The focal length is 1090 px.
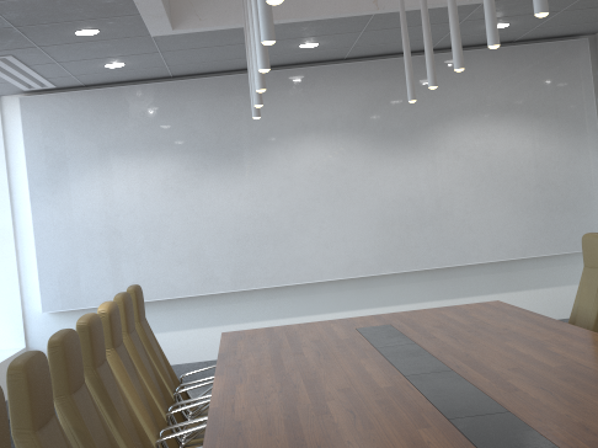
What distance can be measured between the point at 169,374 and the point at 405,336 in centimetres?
190

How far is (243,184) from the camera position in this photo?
12.5 metres

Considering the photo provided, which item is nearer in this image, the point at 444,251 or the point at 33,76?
the point at 33,76

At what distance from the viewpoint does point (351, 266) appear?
1255 cm

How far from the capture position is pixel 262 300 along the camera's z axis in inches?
500

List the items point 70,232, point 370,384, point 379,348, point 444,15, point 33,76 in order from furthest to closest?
point 70,232 > point 33,76 > point 444,15 > point 379,348 > point 370,384

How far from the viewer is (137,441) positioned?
5.71m

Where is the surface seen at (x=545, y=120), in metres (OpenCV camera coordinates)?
(2.87, -1.21, 12.65)

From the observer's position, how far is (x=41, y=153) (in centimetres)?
1235

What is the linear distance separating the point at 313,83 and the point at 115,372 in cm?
684

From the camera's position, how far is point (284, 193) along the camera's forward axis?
1250 centimetres

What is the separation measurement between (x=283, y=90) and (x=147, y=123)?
161 cm

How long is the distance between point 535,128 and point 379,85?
1.89 metres

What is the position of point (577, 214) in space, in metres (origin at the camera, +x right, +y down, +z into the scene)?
(3.24, -0.11, 12.69)

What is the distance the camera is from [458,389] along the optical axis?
5.18m

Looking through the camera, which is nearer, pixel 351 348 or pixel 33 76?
pixel 351 348

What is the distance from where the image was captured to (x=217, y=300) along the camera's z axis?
1268 centimetres

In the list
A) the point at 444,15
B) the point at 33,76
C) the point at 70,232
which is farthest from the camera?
the point at 70,232

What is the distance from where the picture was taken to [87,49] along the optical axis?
1003 cm

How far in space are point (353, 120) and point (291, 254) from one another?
1.70m

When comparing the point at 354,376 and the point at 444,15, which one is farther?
the point at 444,15

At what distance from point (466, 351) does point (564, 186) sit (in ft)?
22.1

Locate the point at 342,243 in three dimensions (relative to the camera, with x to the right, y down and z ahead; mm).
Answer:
(502, 218, 12543)
